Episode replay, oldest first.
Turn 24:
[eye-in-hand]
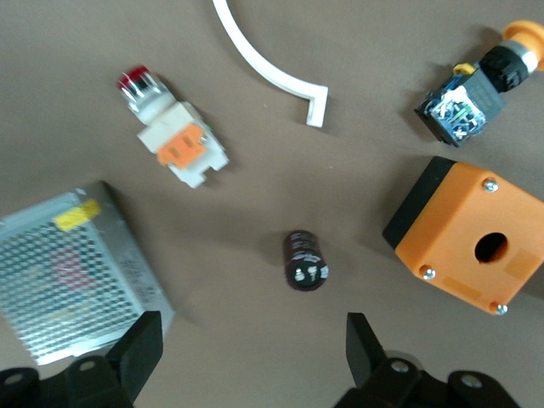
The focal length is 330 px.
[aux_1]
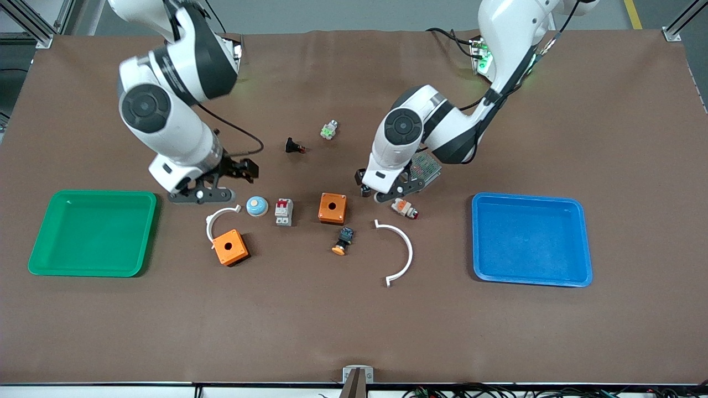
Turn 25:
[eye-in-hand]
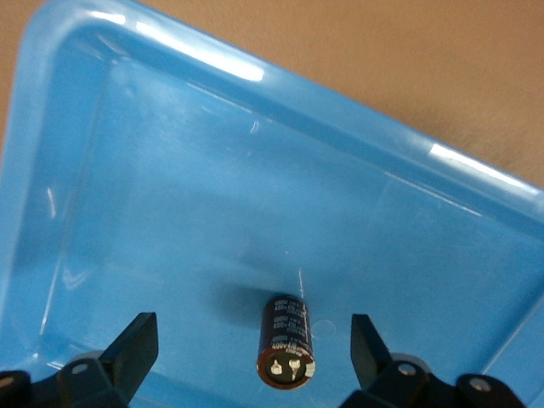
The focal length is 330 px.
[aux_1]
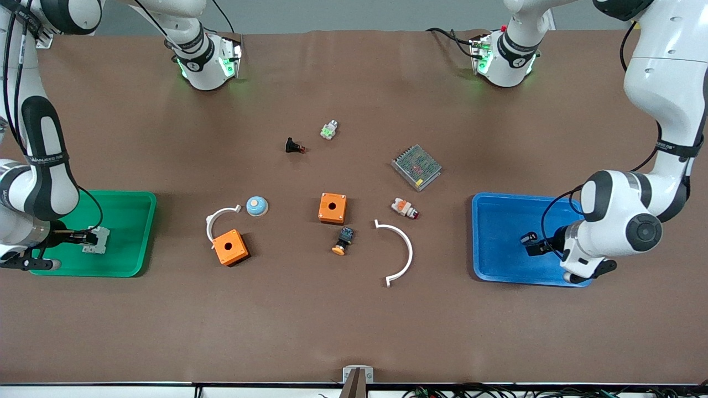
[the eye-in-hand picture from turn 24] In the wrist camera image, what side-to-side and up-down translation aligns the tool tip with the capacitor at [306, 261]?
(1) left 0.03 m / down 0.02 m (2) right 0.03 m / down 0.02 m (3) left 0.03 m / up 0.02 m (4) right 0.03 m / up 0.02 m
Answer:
4
